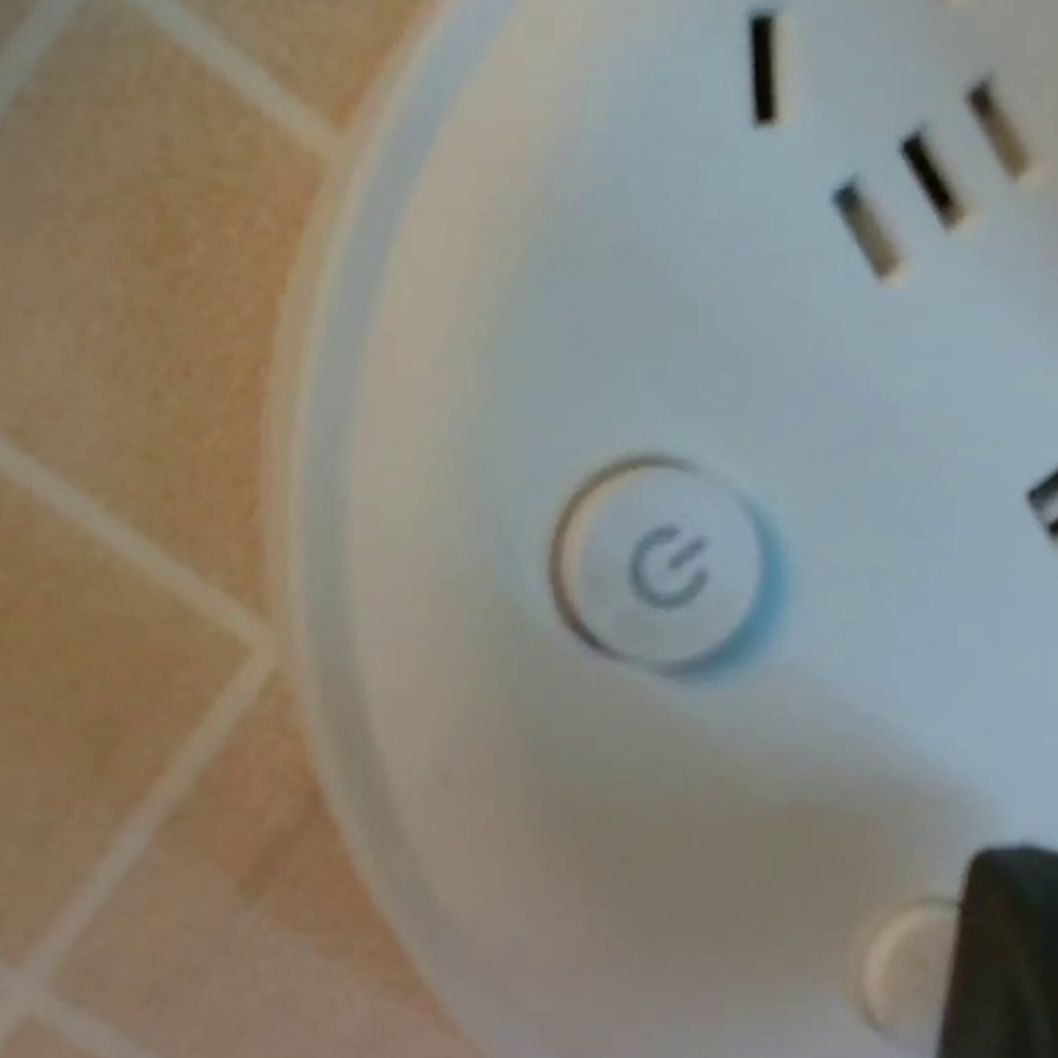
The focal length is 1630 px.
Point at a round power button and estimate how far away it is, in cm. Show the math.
Location: (659, 558)
Edges: (555, 567), (763, 567)
Span in the image = 763 - 555 = 208 px
True span: about 1.6 cm
Distance from the camera = focal length * true span / span in the image = 1630 * 1.6 / 208 = 12.5 cm
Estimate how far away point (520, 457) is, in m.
0.12
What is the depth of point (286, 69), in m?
0.14
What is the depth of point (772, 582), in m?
0.13
